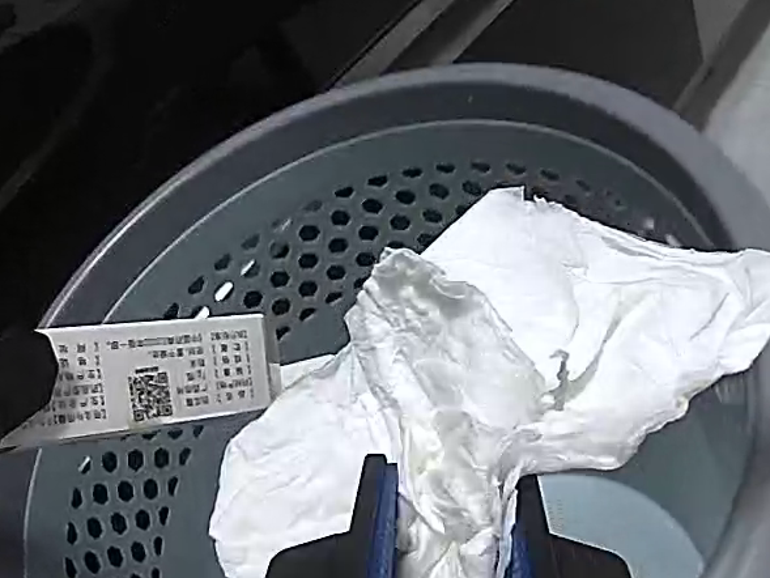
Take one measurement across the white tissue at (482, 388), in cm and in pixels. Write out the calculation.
Physical size ≈ 4.8 cm
Edges: (362, 287), (578, 468)
Size in pixels = √((578 - 362)² + (468 - 287)²) = 282 px
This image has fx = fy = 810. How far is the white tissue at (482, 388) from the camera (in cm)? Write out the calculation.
Depth = focal length × physical size / size in pixels = 810 × 4.8 / 282 = 13.8 cm
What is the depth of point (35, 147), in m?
0.32
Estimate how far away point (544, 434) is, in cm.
12.7
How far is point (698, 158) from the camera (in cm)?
21.0
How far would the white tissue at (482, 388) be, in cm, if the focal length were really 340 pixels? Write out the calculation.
Depth = focal length × physical size / size in pixels = 340 × 4.8 / 282 = 5.8 cm
